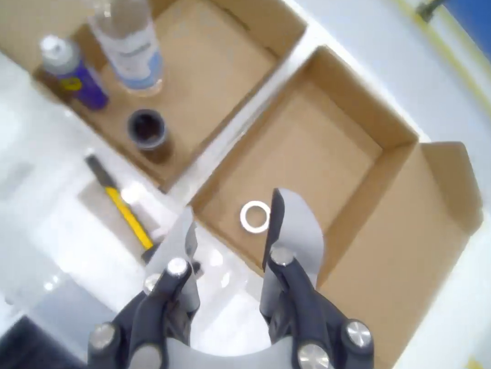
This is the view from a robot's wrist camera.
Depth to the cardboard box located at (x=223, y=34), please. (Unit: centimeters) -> 35.3 centimeters
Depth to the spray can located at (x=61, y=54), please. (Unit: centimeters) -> 22.4 centimeters
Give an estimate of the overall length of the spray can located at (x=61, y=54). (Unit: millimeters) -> 104 millimeters
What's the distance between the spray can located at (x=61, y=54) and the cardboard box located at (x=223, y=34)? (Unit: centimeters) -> 24.8 centimeters
